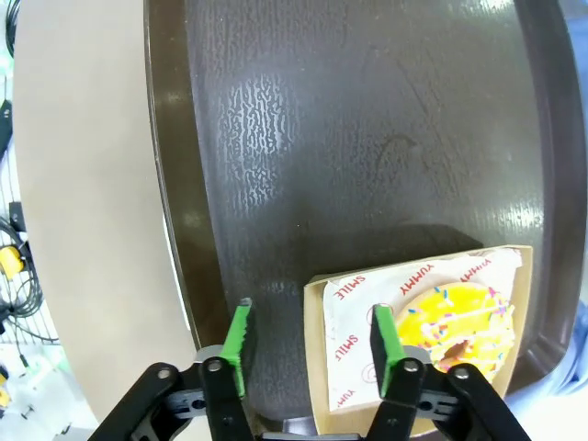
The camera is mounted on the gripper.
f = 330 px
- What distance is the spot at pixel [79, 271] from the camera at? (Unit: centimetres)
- 39.5 cm
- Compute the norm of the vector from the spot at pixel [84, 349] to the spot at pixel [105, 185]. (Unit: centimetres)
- 25.8 cm
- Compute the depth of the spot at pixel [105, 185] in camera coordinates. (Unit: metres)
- 0.378 m
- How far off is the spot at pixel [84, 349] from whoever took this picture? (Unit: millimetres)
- 417 mm
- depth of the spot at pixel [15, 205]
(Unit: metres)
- 0.485 m
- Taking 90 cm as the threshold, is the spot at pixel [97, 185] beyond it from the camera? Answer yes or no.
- no
